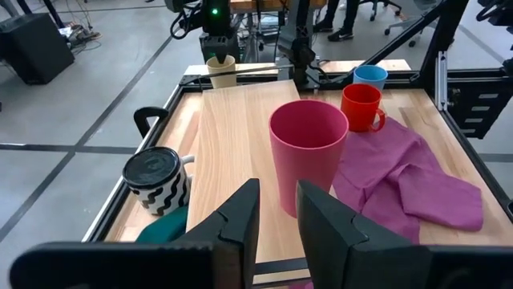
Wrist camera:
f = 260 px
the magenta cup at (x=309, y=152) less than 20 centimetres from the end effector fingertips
Yes
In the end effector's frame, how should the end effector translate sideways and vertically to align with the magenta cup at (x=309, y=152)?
Right: 3.4 centimetres, down: 2.7 centimetres
